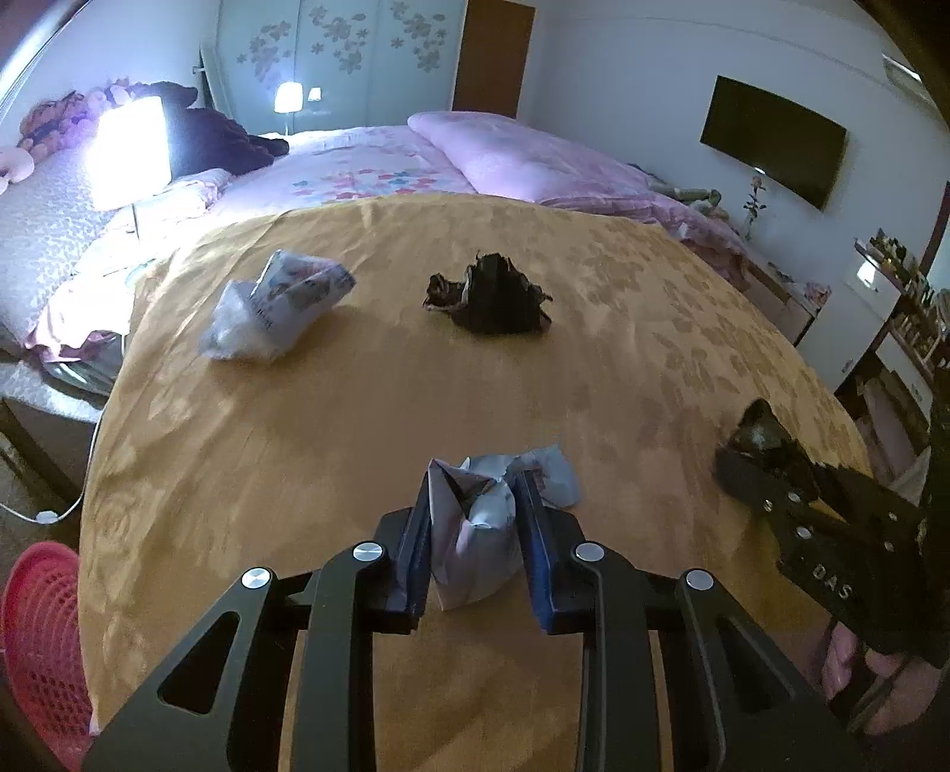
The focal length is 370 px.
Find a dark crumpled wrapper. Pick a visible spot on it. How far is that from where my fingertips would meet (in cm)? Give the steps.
Where the fingertips would meet: at (473, 491), depth: about 13.1 cm
Dark crumpled wrapper: at (492, 293), depth: about 19.1 cm
Forward = object depth - fingertip depth = 19.1 - 13.1 = 6.0 cm
Right of the fingertips: about 1.0 cm
Down from the fingertips: about -8.9 cm
Total distance = sqrt(forward^2 + right^2 + down^2) = sqrt(6.0^2 + 1.0^2 + (-8.9)^2) = 10.8 cm
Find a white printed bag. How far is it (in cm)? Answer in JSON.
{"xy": [278, 309], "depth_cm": 15.2}
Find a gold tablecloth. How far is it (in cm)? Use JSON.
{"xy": [355, 415], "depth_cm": 15.6}
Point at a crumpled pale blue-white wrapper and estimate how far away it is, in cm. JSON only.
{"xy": [481, 523], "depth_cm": 9.2}
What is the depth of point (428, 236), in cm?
28.7
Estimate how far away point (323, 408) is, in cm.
15.6
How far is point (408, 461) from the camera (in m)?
0.146
